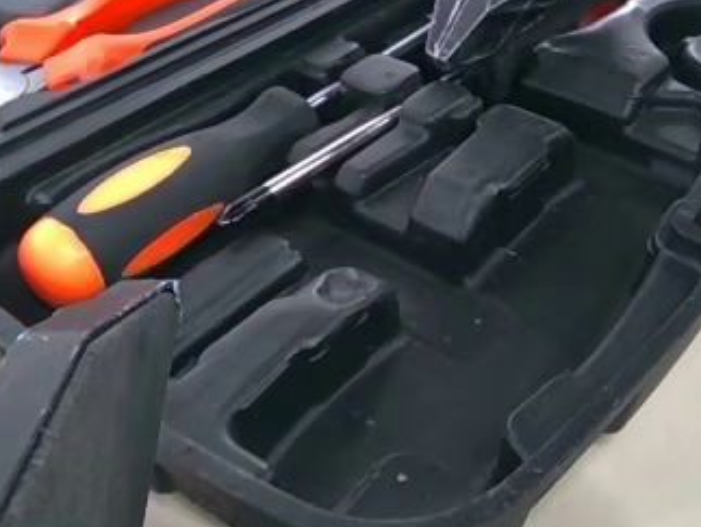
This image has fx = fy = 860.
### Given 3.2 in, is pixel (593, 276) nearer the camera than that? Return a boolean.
false

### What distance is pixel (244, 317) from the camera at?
7.3 in

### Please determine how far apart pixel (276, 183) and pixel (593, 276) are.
3.2 in

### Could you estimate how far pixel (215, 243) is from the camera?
8.2 in

